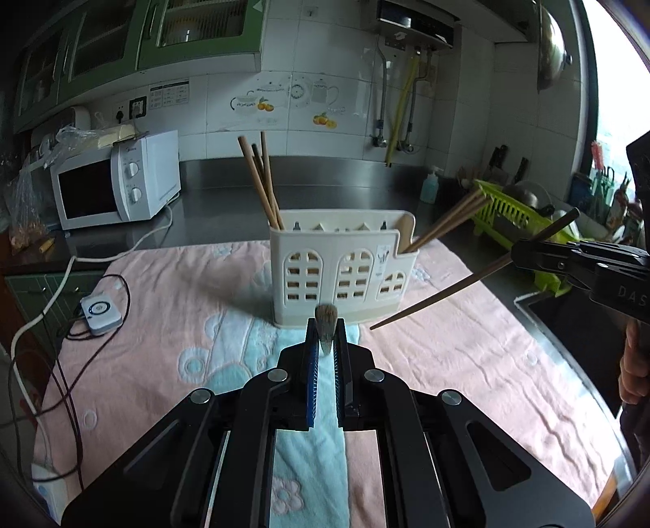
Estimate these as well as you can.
camera depth of the pink towel @ (170, 309) - 0.323 m.
camera depth of the cream utensil caddy @ (341, 276) - 0.298 m.
camera depth of the spot at pixel (509, 177) - 0.828 m.
camera depth of the spot at pixel (357, 351) - 0.096 m.
camera depth of the spot at pixel (529, 310) - 0.420 m.
camera depth of the spot at pixel (295, 184) - 1.003 m.
the spot at pixel (195, 400) camera distance - 0.062 m.
distance from the pink towel @ (170, 309) to the cream utensil caddy @ (341, 276) - 0.262 m.
